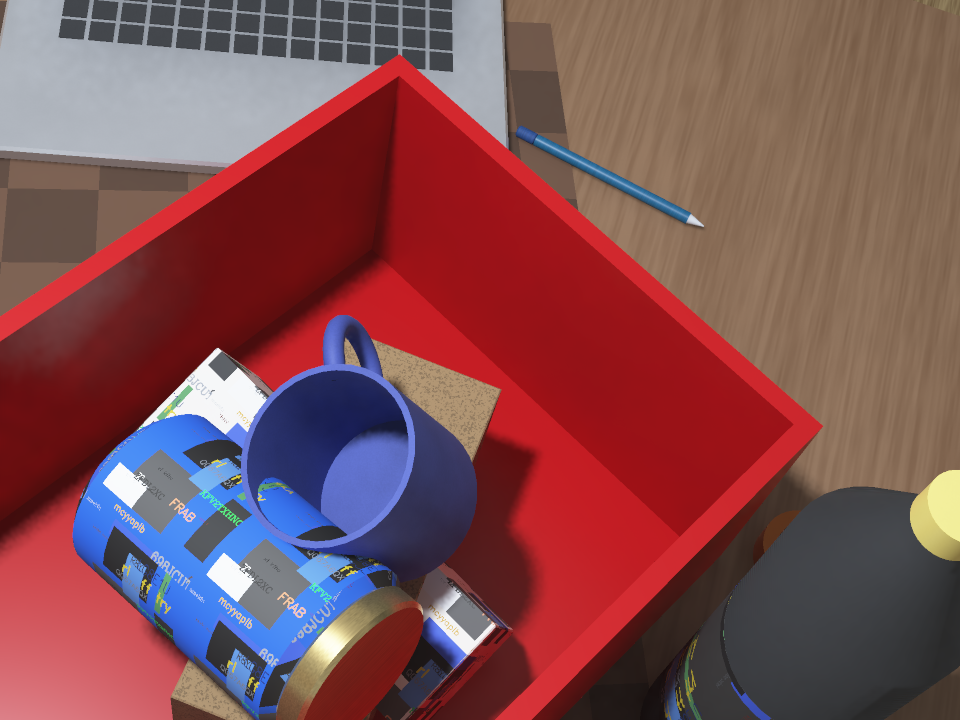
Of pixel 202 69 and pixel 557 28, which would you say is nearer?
pixel 202 69

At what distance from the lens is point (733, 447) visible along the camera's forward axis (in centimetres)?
74.9

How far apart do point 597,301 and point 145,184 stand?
32.6 centimetres

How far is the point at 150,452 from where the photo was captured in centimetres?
64.7

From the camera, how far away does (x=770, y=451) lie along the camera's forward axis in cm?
68.9

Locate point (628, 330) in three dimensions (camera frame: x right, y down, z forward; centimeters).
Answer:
(7.8, -1.6, 75.5)

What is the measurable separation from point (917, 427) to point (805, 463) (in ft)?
0.277

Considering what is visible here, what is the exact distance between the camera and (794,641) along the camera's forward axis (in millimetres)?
586

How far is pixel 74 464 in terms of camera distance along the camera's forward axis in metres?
0.807

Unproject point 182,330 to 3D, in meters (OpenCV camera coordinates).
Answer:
(-0.164, -0.016, 0.790)

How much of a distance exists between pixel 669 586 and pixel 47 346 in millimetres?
320

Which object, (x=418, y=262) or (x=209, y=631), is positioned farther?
(x=418, y=262)

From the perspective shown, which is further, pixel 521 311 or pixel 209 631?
pixel 521 311

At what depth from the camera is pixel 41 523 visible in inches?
31.08

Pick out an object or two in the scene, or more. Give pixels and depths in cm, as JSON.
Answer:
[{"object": "jar", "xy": [243, 577], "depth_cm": 61.1}, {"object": "mug", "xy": [363, 460], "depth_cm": 70.9}]

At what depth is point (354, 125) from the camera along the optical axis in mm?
771

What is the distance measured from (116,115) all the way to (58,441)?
0.252 meters

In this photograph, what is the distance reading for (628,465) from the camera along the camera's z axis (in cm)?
83.9
